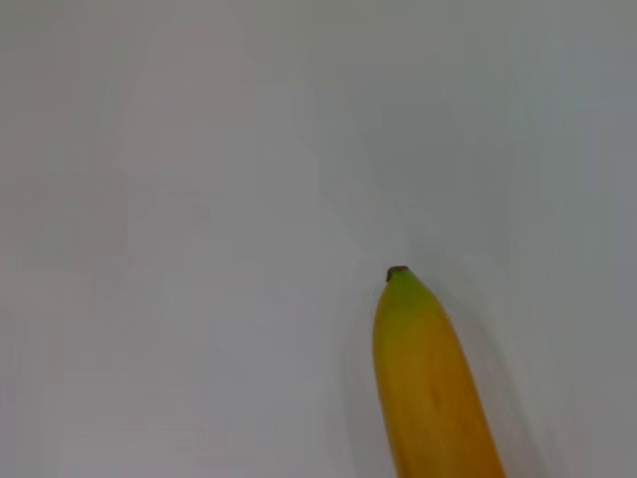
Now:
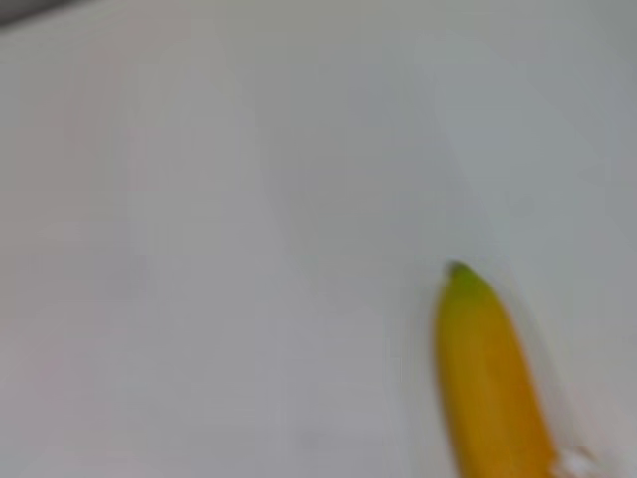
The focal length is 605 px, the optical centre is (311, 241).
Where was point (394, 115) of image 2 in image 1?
[433, 40]
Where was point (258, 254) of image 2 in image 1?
[272, 188]
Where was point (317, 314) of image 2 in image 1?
[331, 255]
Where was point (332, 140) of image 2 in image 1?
[362, 67]
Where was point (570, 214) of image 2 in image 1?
[624, 160]
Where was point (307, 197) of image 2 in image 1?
[329, 129]
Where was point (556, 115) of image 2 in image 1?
[618, 46]
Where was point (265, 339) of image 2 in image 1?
[274, 279]
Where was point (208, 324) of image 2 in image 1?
[216, 259]
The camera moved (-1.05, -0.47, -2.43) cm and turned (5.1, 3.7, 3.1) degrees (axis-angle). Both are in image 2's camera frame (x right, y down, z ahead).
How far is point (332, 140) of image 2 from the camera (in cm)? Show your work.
Same point in image 1: (362, 67)
Lens distortion: small
Corrected for the turn = (362, 67) rotated by (-5.1, -3.7, -3.1) degrees = (314, 123)
Disparity in x = 314 - 332 = -18 px
Pixels from centre = 314 - 311 = 3 px
Depth = (focal length * move right - pixels from centre * move ahead) / disparity = (605 * (-1.05) - 3 * (-2.43)) / (-18) = (-635.25 - (-7.29)) / (-18) = -627.96 / (-18) = 34.9 cm
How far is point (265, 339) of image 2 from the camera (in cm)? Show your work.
Same point in image 1: (274, 279)
Lens distortion: small
Corrected for the turn = (274, 279) rotated by (-5.1, -3.7, -3.1) degrees = (238, 337)
Disparity in x = 238 - 265 = -27 px
Pixels from centre = 238 - 311 = -73 px
Depth = (focal length * move right - pixels from centre * move ahead) / disparity = (605 * (-1.05) - (-73) * (-2.43)) / (-27) = (-635.25 - 177.39) / (-27) = -812.64 / (-27) = 30.1 cm
